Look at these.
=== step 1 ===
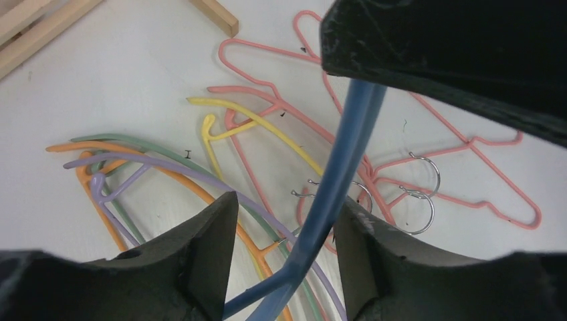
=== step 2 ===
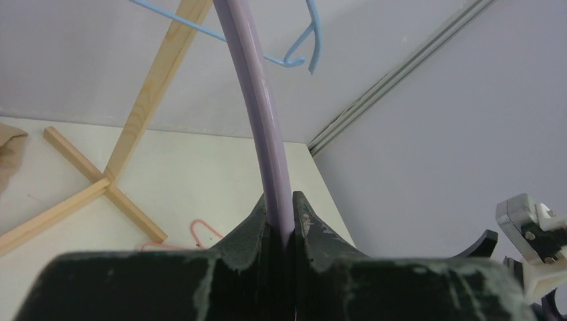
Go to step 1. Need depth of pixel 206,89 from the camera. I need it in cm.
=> around 32.6 centimeters
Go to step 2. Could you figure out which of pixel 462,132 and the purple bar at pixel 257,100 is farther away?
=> pixel 462,132
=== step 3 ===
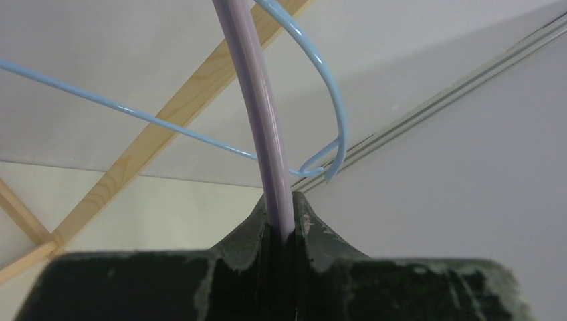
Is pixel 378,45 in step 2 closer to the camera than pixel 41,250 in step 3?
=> no
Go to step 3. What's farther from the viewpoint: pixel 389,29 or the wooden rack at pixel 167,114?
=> pixel 389,29
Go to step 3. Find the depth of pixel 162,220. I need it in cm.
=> around 57.2 centimeters
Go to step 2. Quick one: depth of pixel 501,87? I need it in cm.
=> around 64.5 centimeters
